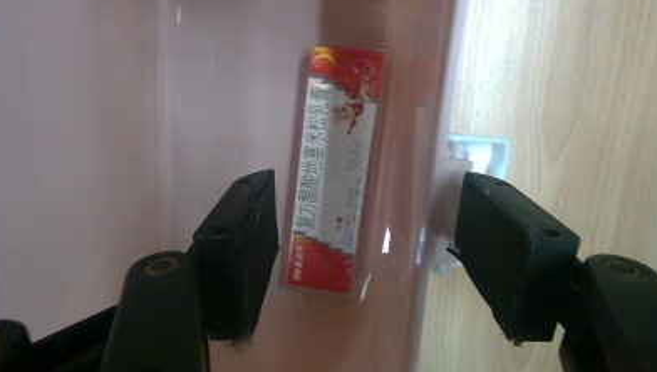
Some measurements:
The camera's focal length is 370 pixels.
### Is it the spot at (386, 124) or the spot at (161, 339) that's farther from the camera? Answer in JSON.
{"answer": "spot at (386, 124)"}

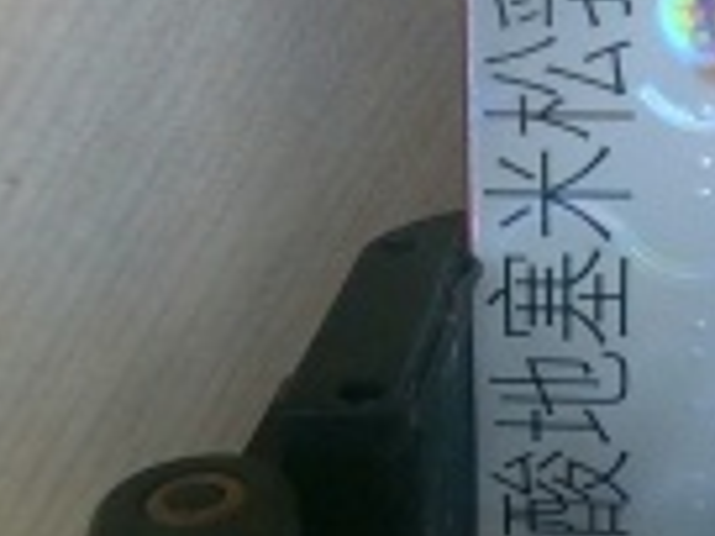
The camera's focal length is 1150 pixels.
### Is it the spot at (144, 112) or the spot at (360, 412) that's farther from the camera? Answer in JSON.
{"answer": "spot at (144, 112)"}

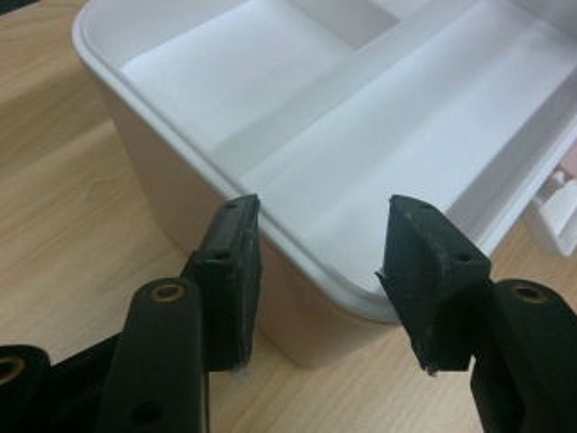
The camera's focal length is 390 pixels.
### Is it the spot at (567, 136) or the spot at (148, 370) that's farther from the camera? Answer in JSON.
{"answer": "spot at (567, 136)"}

